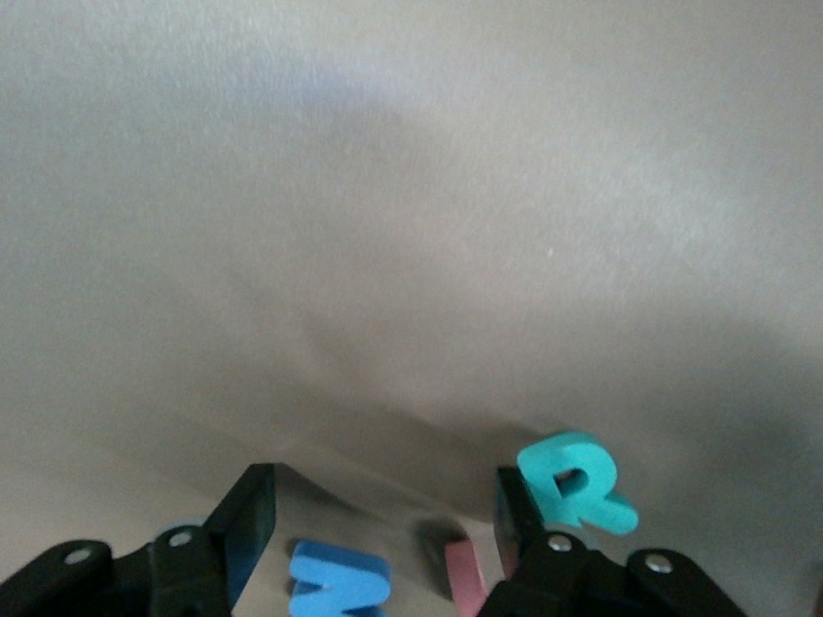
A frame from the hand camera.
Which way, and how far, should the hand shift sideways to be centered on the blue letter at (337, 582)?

1.4 cm to the left

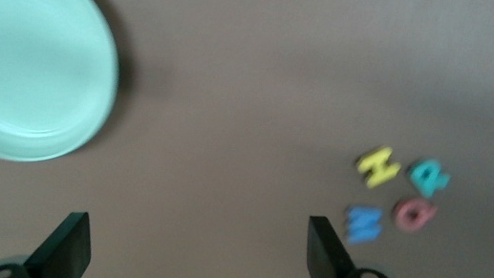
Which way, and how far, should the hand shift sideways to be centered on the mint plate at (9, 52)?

19.8 cm to the left

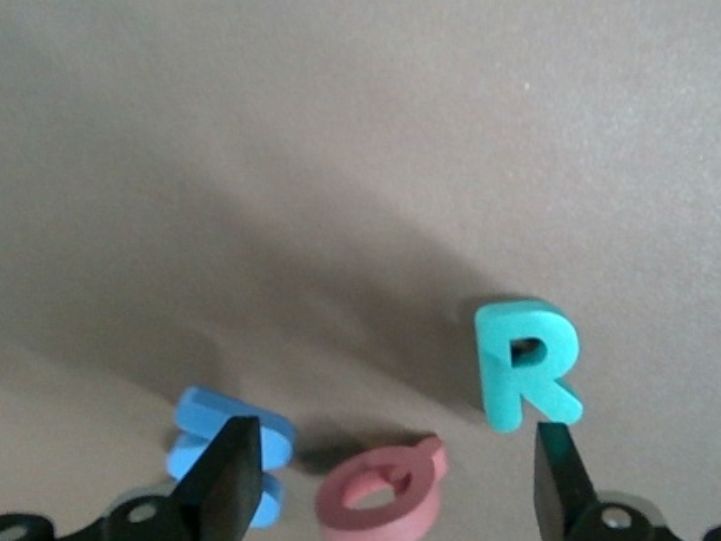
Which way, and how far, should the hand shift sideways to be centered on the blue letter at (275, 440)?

3.2 cm to the left

